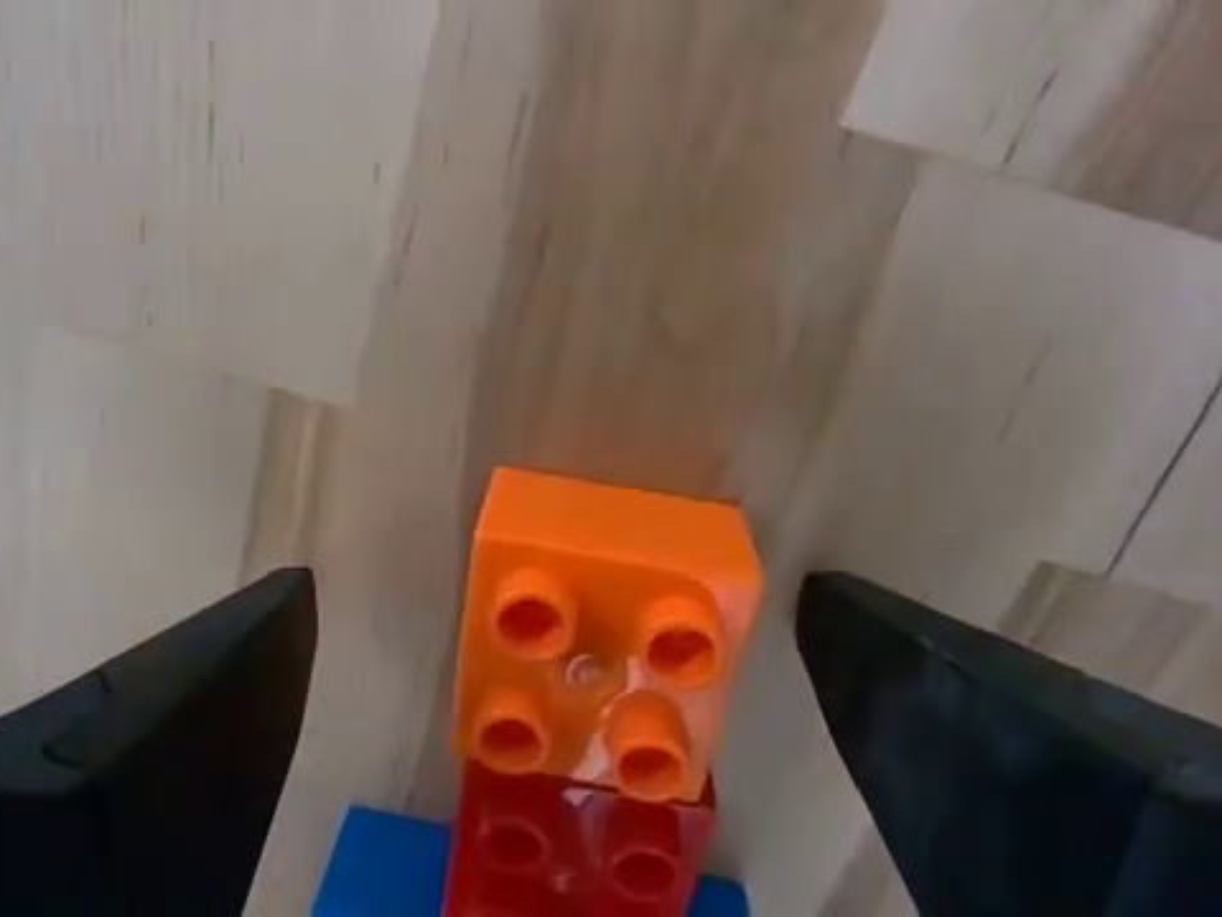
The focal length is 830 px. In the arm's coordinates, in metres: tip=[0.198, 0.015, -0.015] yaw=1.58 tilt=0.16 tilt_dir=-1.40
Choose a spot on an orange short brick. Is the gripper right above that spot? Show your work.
Orange short brick: at (607, 625)
Going straight down, the gripper lands at: (572, 609)
Gap right in the picture ≈ 0.005 m
Gap up in the picture ≈ 0.009 m
Picture right, in the arm's axes = (cos(yaw), sin(yaw)) = (cos(1.58), sin(1.58)) = (-0.009, 1.000)
Picture up, in the arm's axes = (-sin(yaw), cos(yaw)) = (-1.000, -0.009)
Move = gap right * picture right + gap up * picture up = 0.005 * (-0.009, 1.000) + 0.009 * (-1.000, -0.009) = (-0.009, 0.005) m
Goal = tip + move = (0.198, 0.015) + (-0.009, 0.005) = (0.189, 0.020) m
Length of the move = sqrt((-0.009)^2 + 0.005^2) = 0.010 m
Lined up (within 0.02 m)? 0.010 < 0.02, so yes
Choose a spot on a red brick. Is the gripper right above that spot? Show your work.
Red brick: at (584, 841)
Going straight down, the gripper lands at: (572, 609)
Gap right in the picture ≈ 0.004 m
Gap up in the picture ≈ -0.023 m
Picture right, in the arm's axes = (cos(yaw), sin(yaw)) = (cos(1.58), sin(1.58)) = (-0.009, 1.000)
Picture up, in the arm's axes = (-sin(yaw), cos(yaw)) = (-1.000, -0.009)
Move = gap right * picture right + gap up * picture up = 0.004 * (-0.009, 1.000) + (-0.023) * (-1.000, -0.009) = (0.023, 0.004) m
Goal = tip + move = (0.198, 0.015) + (0.023, 0.004) = (0.221, 0.019) m
Length of the move = sqrt(0.023^2 + 0.004^2) = 0.023 m
Lined up (within 0.02 m)? 0.023 >= 0.02, so no
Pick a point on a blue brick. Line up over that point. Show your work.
Blue brick: at (378, 869)
Going straight down, the gripper lands at: (572, 609)
Gap right in the picture ≈ -0.027 m
Gap up in the picture ≈ -0.044 m
Picture right, in the arm's axes = (cos(yaw), sin(yaw)) = (cos(1.58), sin(1.58)) = (-0.009, 1.000)
Picture up, in the arm's axes = (-sin(yaw), cos(yaw)) = (-1.000, -0.009)
Move = gap right * picture right + gap up * picture up = -0.027 * (-0.009, 1.000) + (-0.044) * (-1.000, -0.009) = (0.044, -0.027) m
Goal = tip + move = (0.198, 0.015) + (0.044, -0.027) = (0.242, -0.012) m
Length of the move = sqrt(0.044^2 + (-0.027)^2) = 0.052 m
Lined up to begin with (within 0.02 m)? 0.052 >= 0.02, so no
